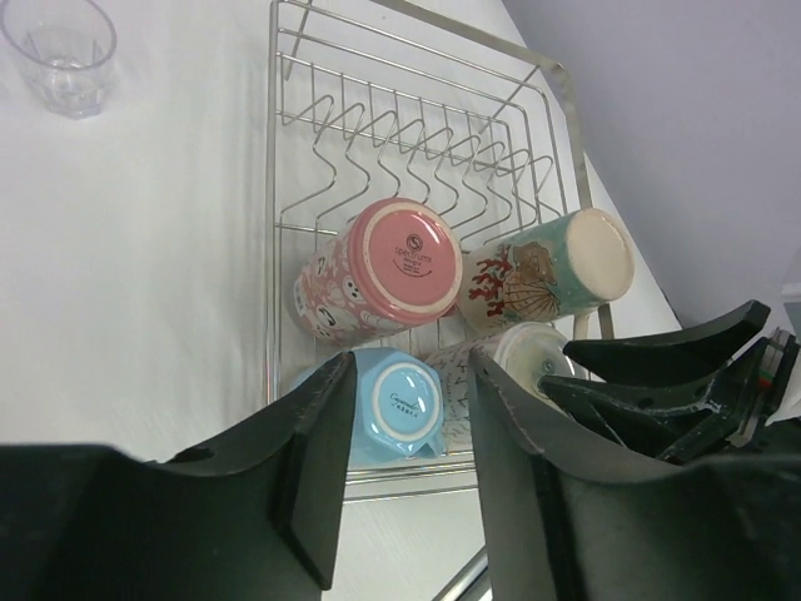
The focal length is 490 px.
**Question:** how far is the mug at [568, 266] from the camera along each axis (x right, y forward, z up)? give three numbers in mm.
**Answer:** 118, 357, 26

